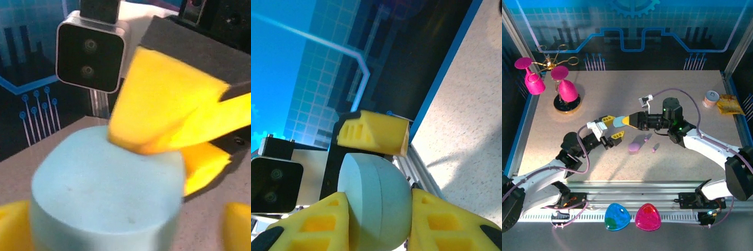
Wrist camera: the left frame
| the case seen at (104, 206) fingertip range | 16 mm |
